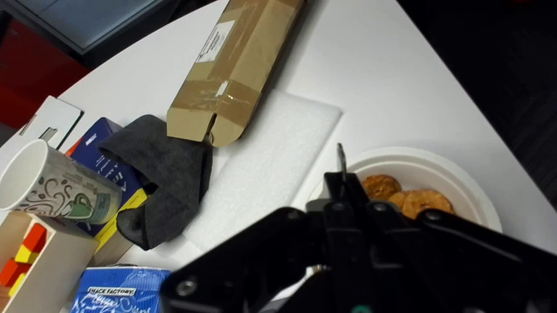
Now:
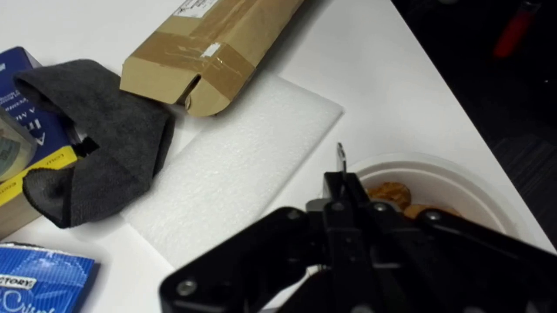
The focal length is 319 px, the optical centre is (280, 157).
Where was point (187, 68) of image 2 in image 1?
[206, 109]
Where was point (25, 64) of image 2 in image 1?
[107, 131]
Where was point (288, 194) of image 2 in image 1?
[301, 199]
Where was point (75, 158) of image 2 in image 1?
[146, 197]
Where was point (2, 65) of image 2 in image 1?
[94, 135]
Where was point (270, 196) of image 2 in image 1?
[285, 202]
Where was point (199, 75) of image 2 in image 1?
[215, 113]
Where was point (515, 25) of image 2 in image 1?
out of view
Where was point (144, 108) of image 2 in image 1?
[185, 148]
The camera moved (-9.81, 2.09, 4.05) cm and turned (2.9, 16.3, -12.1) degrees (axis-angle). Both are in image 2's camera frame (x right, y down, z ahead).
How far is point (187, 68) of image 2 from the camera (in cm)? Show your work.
In image 1: (206, 109)
Lens distortion: small
With the camera's turn undone = (206, 109) rotated by (-2.9, -16.3, 12.1) degrees = (114, 95)
Disparity in x = 114 - 187 = -73 px
Pixels from centre = 114 - 280 = -166 px
Depth = (focal length · move right - pixels from centre · move ahead) / disparity = (319 · (-9.81) - (-166) · 4.05) / (-73) = (-3129.39 - (-672.3)) / (-73) = -2457.09 / (-73) = 33.7 cm
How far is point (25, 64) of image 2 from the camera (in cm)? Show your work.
In image 1: (107, 131)
Lens distortion: small
With the camera's turn undone = (107, 131) rotated by (-2.9, -16.3, 12.1) degrees = (-23, 88)
Disparity in x = -23 - 25 = -48 px
Pixels from centre = -23 - 280 = -303 px
Depth = (focal length · move right - pixels from centre · move ahead) / disparity = (319 · (-9.81) - (-303) · 4.05) / (-48) = (-3129.39 - (-1227.15)) / (-48) = -1902.24 / (-48) = 39.6 cm
